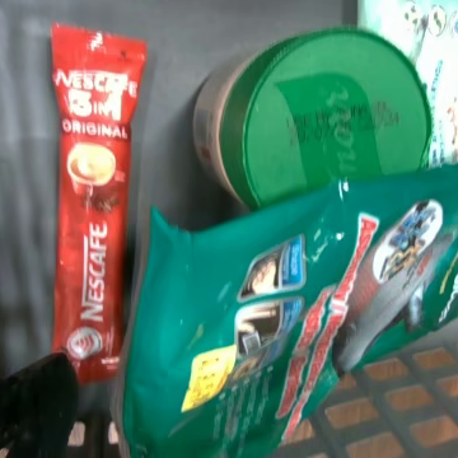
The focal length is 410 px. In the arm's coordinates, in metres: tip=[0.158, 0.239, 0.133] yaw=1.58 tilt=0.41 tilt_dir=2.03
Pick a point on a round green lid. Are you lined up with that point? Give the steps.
Round green lid: at (328, 115)
Spot straight below the gripper: (262, 337)
Error right in the picture ~ 0.028 m
Error up in the picture ~ 0.058 m
Picture right, in the arm's axes = (cos(yaw), sin(yaw)) = (cos(1.58), sin(1.58)) = (-0.009, 1.000)
Picture up, in the arm's axes = (-sin(yaw), cos(yaw)) = (-1.000, -0.009)
Move = error right * picture right + error up * picture up = 0.028 * (-0.009, 1.000) + 0.058 * (-1.000, -0.009) = (-0.058, 0.027) m
Goal = tip + move = (0.158, 0.239) + (-0.058, 0.027) = (0.100, 0.266) m
Length of the move = sqrt((-0.058)**2 + 0.027**2) = 0.064 m
Lined up (within 0.02 m)? 0.064 >= 0.02, so no
